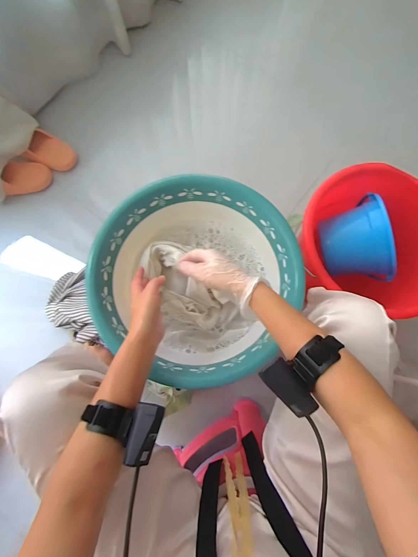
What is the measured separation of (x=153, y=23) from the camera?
1.087 metres

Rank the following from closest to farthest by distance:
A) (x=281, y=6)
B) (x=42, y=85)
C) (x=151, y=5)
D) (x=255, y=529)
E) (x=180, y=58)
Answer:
(x=255, y=529) < (x=42, y=85) < (x=151, y=5) < (x=180, y=58) < (x=281, y=6)

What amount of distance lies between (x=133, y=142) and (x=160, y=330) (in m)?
1.231

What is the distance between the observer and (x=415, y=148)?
1622 mm

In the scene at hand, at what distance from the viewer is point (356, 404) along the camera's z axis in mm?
289

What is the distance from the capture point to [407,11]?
1.310m

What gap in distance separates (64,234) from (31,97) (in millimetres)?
550

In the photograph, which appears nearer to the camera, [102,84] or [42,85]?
[42,85]

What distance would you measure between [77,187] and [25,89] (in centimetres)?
40.0

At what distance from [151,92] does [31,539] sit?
4.969ft

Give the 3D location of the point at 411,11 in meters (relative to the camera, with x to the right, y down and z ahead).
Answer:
(0.965, -1.274, 1.302)

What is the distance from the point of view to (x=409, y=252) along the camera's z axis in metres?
0.658

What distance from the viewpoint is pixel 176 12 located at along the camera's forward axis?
3.685ft

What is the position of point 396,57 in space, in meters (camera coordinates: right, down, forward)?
(0.989, -1.163, 1.438)

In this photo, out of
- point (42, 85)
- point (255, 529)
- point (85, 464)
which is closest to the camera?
point (85, 464)

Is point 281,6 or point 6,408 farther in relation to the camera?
point 281,6

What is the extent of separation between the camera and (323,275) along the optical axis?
0.566 meters

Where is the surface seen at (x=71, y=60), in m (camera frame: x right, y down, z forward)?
(-0.485, -0.769, 0.961)

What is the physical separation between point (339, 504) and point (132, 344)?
35.8 centimetres

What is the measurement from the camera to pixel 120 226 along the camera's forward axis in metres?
0.507

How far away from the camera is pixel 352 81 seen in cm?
165.3

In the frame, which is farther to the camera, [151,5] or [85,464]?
[151,5]

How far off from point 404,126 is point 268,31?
3.129 feet
